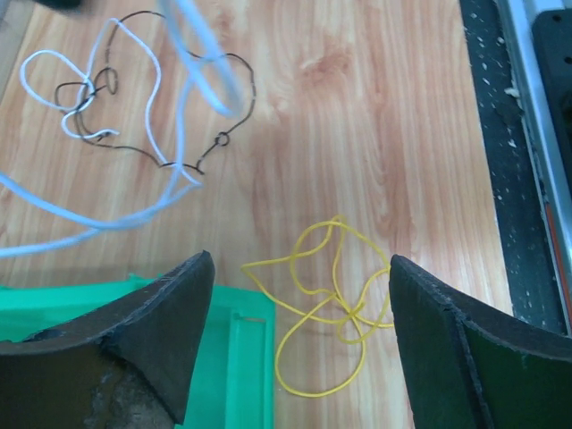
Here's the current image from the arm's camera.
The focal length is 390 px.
Question: Not the pixel distance, the real one: how far is the surface at (333, 18) from the surface at (550, 346)?
Answer: 32.6cm.

Question: Tell me how far into the scene the surface at (424, 180) sits, measured from the camera.
Answer: 26.8cm.

Question: Which sits closer to the camera, the surface at (97, 305) or the surface at (305, 287), in this frame?
Answer: The surface at (97, 305).

Question: How far off is the surface at (333, 18) from whoever took this picture?
Answer: 33.1cm.

Question: What's the depth to the surface at (214, 71)?
Answer: 32.9cm.

Question: whats closer to the camera the surface at (550, 346) or the surface at (475, 245)
Answer: The surface at (550, 346).

Question: If I drew a straight line from the surface at (305, 287) to the surface at (424, 180), how long would it be?
Answer: 11.2cm.

Question: Report the point-to-point distance between the surface at (214, 71) and the surface at (475, 245).
Answer: 24.6cm.

